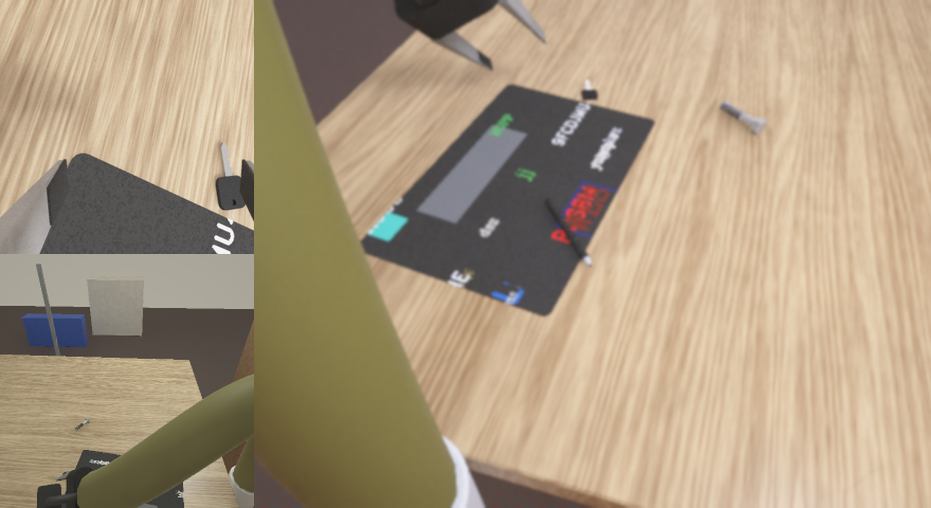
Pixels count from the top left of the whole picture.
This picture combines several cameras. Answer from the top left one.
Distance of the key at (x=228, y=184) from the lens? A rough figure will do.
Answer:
It's 245 millimeters away.
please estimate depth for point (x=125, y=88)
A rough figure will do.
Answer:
That's 229 millimeters.
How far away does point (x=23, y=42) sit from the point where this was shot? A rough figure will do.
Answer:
Depth: 206 millimeters.
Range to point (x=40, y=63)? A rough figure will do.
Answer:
I'd say 208 millimeters.
